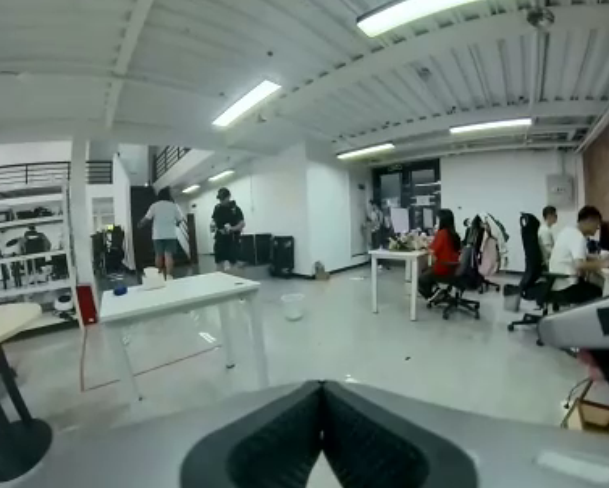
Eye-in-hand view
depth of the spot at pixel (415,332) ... 83 in
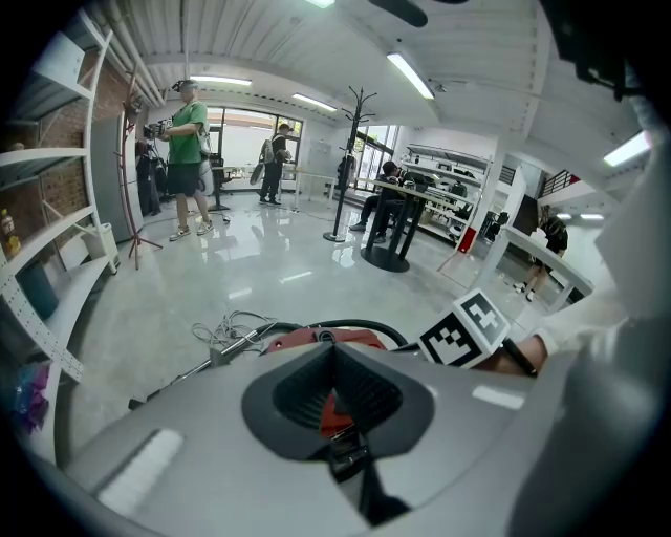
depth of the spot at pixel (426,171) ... 114 in
